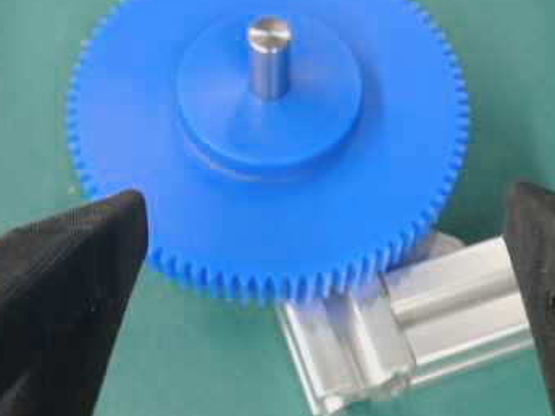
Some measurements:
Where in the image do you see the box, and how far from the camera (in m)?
I'd need a view that shows the box, and this one doesn't.

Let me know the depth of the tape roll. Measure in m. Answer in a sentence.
This photo doesn't show any tape roll.

